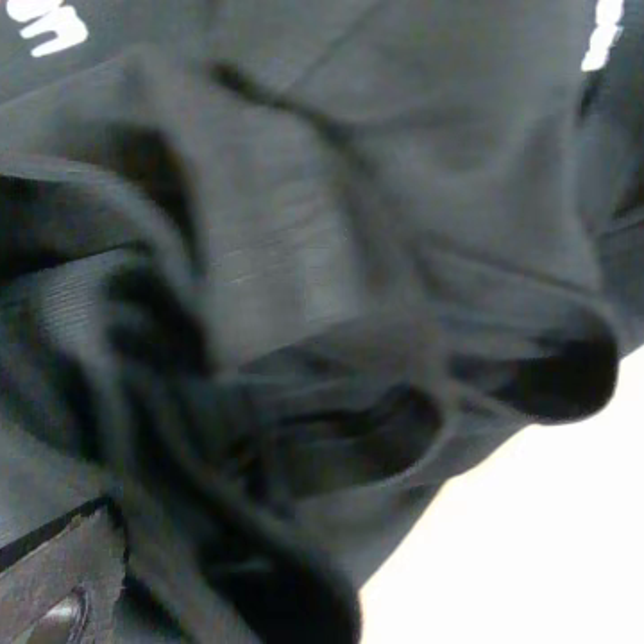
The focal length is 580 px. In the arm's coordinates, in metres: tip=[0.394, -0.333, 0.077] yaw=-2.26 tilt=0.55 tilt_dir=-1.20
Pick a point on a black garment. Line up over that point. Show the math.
Black garment: pixel (269, 244)
Spot straight below the gripper: (340, 451)
Offset right in the picture ≈ -0.022 m
Offset up in the picture ≈ 0.048 m
Picture right, in the arm's axes = (cos(yaw), sin(yaw)) = (cos(-2.26), sin(-2.26)) = (-0.636, -0.772)
Picture up, in the arm's axes = (-sin(yaw), cos(yaw)) = (0.772, -0.636)
Move = offset right * picture right + offset up * picture up = -0.022 * (-0.636, -0.772) + 0.048 * (0.772, -0.636) = (0.051, -0.014) m
Target = tip + move = (0.394, -0.333) + (0.051, -0.014) = (0.445, -0.347) m
Distance to move = sqrt(0.051^2 + (-0.014)^2) = 0.053 m
Already lined up (within 0.02 m)? 0.053 >= 0.02, so no
